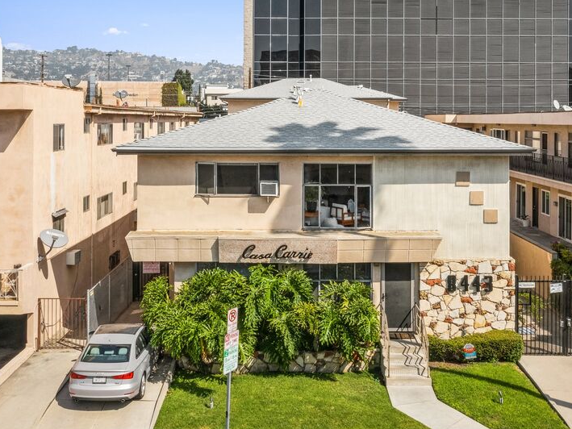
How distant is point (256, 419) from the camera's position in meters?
15.3

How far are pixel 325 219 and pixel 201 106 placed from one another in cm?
5003

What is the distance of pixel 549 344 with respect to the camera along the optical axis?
19.6m

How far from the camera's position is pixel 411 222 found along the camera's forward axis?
19401 mm

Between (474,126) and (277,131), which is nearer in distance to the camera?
(277,131)

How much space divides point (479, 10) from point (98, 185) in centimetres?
4285

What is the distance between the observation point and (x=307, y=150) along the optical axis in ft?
61.2

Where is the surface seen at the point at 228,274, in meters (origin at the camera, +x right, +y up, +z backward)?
(-1.48, -1.56, -18.16)

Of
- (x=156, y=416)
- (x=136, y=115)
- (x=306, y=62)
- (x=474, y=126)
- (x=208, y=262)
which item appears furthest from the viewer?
(x=306, y=62)

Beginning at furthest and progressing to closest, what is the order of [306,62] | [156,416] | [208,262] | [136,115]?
[306,62] → [136,115] → [208,262] → [156,416]

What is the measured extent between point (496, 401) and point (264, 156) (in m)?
8.59

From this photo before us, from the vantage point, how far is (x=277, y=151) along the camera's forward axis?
1872cm

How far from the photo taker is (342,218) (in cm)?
1968

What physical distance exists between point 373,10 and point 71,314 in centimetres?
4516

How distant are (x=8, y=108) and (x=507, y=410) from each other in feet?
49.8

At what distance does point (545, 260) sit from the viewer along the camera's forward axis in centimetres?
2655

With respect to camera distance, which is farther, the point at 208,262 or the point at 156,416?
the point at 208,262

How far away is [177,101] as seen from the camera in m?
58.2

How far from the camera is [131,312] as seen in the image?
2548 centimetres

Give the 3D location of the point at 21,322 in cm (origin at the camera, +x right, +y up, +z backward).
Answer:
(-897, -367, -2386)

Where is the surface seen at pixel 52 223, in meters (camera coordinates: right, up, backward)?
(-7.23, -0.28, -21.76)

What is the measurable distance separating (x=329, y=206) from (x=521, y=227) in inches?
918
